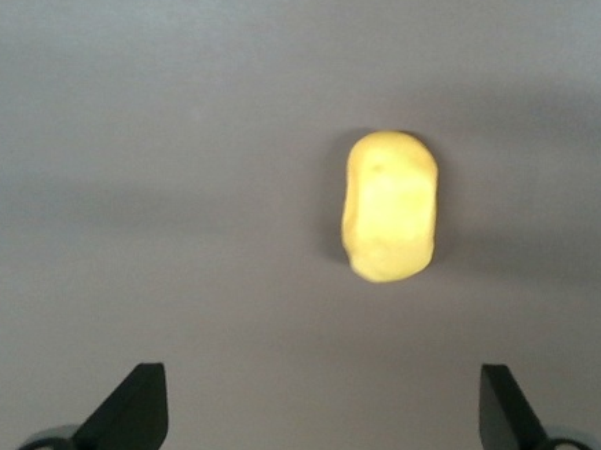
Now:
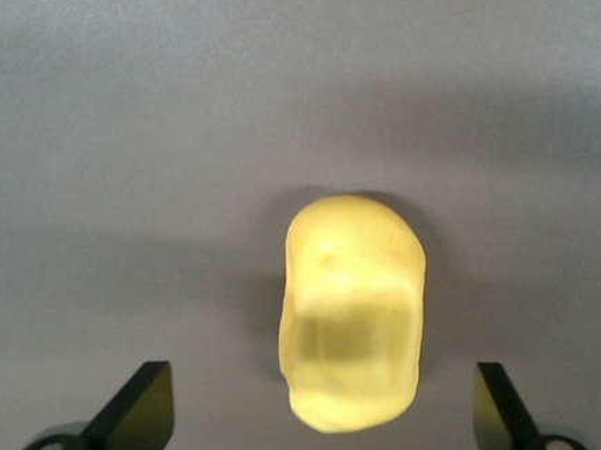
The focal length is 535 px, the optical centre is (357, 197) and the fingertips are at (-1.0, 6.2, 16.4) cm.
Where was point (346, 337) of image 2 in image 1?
[389, 213]
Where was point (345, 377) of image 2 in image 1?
[388, 240]
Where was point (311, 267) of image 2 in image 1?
[367, 172]
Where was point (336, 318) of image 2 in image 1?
[383, 202]
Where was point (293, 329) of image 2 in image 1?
[357, 215]
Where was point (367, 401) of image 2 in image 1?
[402, 256]
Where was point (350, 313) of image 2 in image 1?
[392, 198]
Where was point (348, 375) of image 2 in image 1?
[390, 239]
